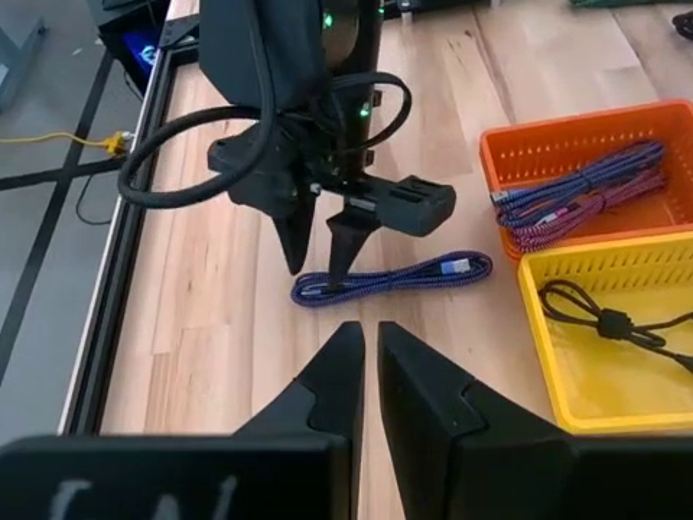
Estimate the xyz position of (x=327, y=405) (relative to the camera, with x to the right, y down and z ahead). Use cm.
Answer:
(-0.3, 2.1, 6.6)

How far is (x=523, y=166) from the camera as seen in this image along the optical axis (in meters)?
0.399

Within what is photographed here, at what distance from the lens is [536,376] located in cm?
34.0

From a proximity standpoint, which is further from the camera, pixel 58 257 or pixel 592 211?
pixel 58 257

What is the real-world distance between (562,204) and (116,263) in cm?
39.6

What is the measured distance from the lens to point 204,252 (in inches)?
17.89

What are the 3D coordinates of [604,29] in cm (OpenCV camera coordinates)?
(27.9, -25.0, 51.5)

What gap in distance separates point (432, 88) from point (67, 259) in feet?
5.115

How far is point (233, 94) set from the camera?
23.1 cm

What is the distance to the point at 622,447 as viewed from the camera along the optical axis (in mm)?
35

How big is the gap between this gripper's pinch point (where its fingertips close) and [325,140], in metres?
0.187

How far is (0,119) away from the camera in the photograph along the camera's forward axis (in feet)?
7.108

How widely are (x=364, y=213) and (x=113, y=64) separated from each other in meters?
2.437

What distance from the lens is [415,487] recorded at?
0.077m

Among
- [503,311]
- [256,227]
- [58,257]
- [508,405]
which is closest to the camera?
[508,405]

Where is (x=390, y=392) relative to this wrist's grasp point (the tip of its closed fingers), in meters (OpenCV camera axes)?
(0.002, 0.005, -0.021)

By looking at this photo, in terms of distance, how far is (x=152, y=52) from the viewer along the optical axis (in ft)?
3.722

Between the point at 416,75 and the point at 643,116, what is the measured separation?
24.4 cm

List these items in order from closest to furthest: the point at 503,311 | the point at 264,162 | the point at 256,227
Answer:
the point at 264,162 < the point at 503,311 < the point at 256,227

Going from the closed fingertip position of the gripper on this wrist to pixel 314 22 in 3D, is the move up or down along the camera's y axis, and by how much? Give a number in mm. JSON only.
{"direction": "up", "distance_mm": 123}

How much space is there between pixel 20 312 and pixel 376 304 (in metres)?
1.604

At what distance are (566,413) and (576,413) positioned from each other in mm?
60

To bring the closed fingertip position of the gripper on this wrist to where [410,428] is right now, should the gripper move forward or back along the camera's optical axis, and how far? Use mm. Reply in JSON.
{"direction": "back", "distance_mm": 33}

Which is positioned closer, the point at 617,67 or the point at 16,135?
the point at 617,67

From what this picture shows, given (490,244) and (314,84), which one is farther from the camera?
(490,244)

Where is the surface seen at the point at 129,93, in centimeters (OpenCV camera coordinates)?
(-99.3, -76.0, 209.1)

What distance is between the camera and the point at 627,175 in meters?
0.353
